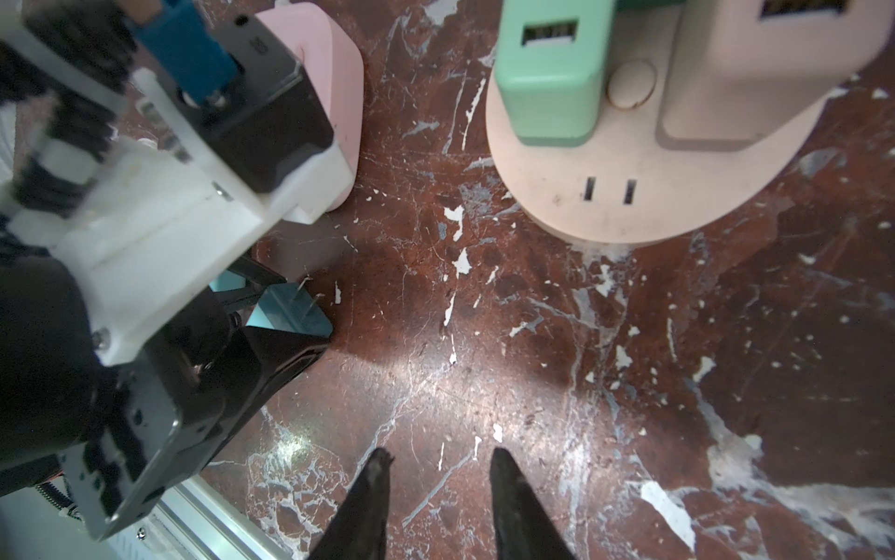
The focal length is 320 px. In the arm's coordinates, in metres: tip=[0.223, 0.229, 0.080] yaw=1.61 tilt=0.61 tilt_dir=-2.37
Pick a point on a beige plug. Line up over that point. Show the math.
Beige plug: at (760, 57)
Where the gripper would land: (492, 385)
Offset right in the image ≈ 0.072 m
Offset up in the image ≈ 0.092 m
Image right, in the arm's axes = (cos(yaw), sin(yaw)) = (cos(1.61), sin(1.61)) = (-0.039, 0.999)
Image up, in the arm's axes = (-sin(yaw), cos(yaw)) = (-0.999, -0.039)
Move = offset right × image right + offset up × image up = 0.072 × (-0.039, 0.999) + 0.092 × (-0.999, -0.039) = (-0.095, 0.068) m
Target = tip + move = (0.223, 0.229) + (-0.095, 0.068) = (0.128, 0.297) m
Distance to move = √((-0.095)² + 0.068²) = 0.117 m
Lined up before the move (within 0.02 m)? 0.117 ≥ 0.02, so no
